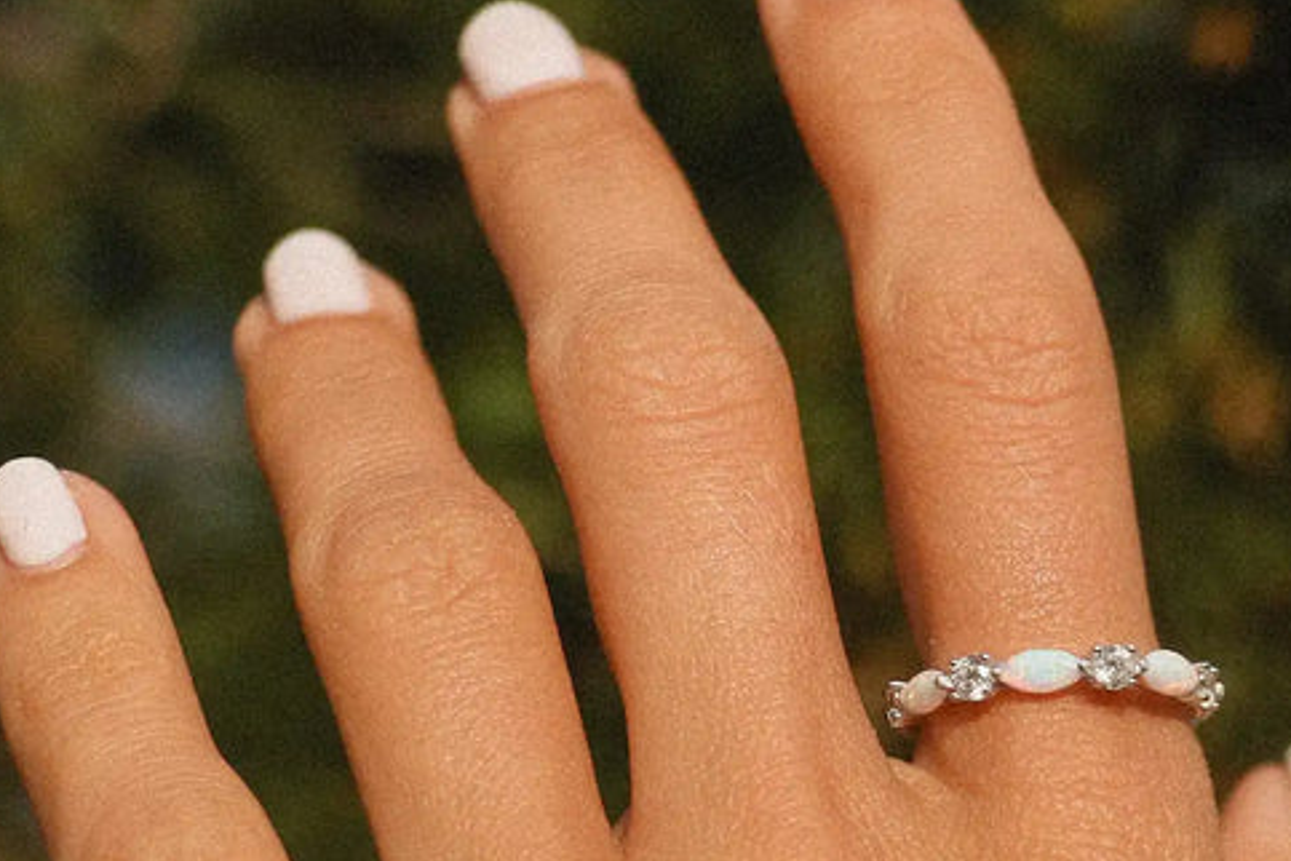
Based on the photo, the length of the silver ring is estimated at 2.1 cm.
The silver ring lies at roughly 21.9 cm from the camera.
